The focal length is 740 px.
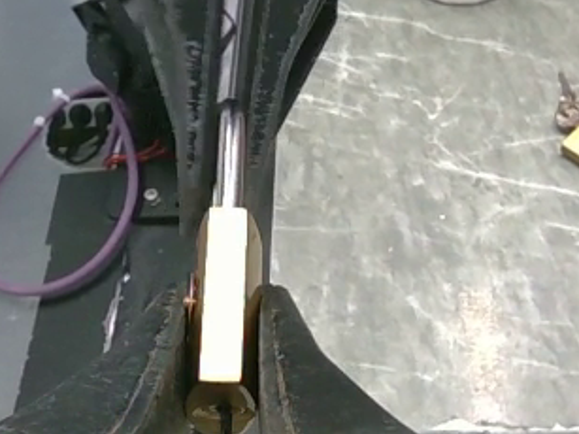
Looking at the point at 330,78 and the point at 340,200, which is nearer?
the point at 340,200

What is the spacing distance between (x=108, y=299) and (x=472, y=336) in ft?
0.787

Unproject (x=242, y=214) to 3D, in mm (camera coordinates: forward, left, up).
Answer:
(135, 9, 1)

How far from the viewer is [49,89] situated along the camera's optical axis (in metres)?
0.630

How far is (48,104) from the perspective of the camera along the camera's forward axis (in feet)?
2.031

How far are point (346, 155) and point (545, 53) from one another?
187 mm

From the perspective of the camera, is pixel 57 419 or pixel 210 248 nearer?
pixel 57 419

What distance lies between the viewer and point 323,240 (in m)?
0.517

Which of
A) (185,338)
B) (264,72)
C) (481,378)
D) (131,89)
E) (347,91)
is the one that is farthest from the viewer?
(347,91)

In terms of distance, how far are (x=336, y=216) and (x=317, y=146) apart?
67mm

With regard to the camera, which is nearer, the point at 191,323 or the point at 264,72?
the point at 191,323

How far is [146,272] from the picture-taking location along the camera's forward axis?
512 millimetres

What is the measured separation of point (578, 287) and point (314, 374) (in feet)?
1.383

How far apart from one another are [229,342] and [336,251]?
1.287ft

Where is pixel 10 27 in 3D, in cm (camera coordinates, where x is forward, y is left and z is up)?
(68.6, 26.4, 17.9)

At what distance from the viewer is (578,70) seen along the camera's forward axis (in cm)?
58.6

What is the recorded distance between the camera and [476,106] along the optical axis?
57.4 cm

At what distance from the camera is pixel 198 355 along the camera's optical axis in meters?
0.121

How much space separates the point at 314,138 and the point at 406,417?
22.8 cm

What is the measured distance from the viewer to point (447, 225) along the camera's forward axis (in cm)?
51.5

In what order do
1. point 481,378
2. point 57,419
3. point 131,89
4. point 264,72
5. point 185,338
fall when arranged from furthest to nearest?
1. point 131,89
2. point 481,378
3. point 264,72
4. point 185,338
5. point 57,419

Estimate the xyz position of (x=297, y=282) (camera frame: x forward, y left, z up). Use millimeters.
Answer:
(501, -5, -44)

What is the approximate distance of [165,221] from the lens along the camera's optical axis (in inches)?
21.04
